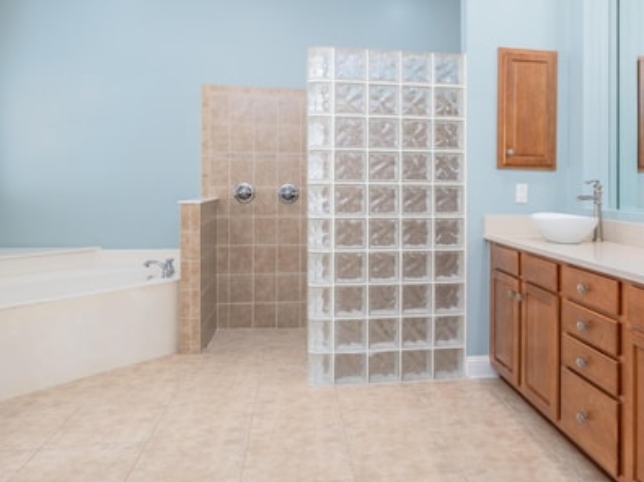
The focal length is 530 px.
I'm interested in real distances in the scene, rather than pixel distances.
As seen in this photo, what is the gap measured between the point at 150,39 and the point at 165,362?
2.42 metres

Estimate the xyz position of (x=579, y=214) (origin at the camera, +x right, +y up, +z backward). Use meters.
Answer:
(1.46, 0.15, -2.85)

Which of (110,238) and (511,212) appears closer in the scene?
(511,212)

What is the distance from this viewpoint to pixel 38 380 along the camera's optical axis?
311cm

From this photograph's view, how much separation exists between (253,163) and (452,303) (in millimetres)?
2053

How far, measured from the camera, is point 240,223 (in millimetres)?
4340

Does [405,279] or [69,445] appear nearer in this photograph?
[69,445]

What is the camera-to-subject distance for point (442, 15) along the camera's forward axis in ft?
14.2

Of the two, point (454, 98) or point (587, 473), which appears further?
point (454, 98)

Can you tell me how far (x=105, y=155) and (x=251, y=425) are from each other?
2643 mm

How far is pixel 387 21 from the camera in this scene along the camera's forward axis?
4.31m

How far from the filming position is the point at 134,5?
166 inches

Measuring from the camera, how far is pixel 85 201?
4300 mm

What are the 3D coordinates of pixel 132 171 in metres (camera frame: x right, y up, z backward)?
(-1.41, 0.53, -4.30)

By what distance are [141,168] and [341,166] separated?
201cm

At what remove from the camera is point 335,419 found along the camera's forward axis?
2.56 meters

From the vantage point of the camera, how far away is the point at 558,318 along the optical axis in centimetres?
210

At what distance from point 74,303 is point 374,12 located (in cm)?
305

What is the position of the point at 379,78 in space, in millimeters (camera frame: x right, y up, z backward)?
(324, 904, -2942)

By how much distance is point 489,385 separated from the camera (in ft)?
9.49

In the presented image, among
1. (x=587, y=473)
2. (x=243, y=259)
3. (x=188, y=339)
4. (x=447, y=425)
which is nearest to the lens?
(x=587, y=473)

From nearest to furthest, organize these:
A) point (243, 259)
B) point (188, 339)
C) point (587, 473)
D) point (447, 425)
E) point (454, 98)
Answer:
point (587, 473) → point (447, 425) → point (454, 98) → point (188, 339) → point (243, 259)

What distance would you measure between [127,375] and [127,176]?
1.65 meters
